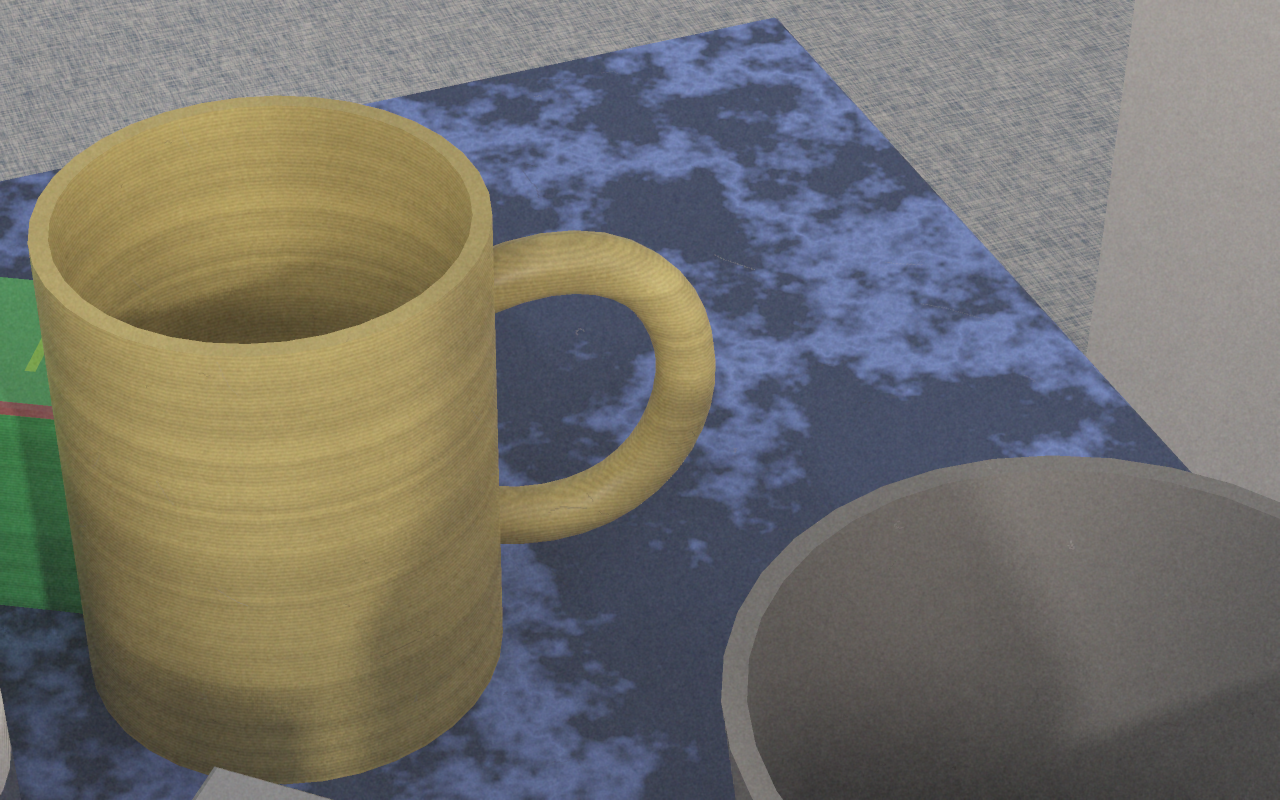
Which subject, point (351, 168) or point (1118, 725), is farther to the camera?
point (351, 168)

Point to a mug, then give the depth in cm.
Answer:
(317, 464), 40.9 cm

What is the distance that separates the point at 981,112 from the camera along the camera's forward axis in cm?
191.4

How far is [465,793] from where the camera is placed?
447 millimetres

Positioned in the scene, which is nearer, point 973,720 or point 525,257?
point 973,720

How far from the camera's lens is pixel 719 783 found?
44.9 cm

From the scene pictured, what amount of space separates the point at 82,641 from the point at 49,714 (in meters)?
0.018

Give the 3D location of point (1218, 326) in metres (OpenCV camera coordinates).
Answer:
(0.300, -0.038, 1.450)

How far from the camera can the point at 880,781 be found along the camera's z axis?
37.3cm

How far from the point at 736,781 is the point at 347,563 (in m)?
0.118

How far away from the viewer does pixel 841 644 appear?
0.356 meters

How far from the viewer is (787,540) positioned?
49.6cm

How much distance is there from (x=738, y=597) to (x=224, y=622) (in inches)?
3.89

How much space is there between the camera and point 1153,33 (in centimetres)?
138.6

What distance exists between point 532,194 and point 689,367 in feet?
0.457

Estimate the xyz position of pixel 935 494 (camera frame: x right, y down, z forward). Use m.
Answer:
(0.038, 0.012, 0.355)

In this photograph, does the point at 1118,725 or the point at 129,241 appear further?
the point at 129,241

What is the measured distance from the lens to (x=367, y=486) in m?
0.415
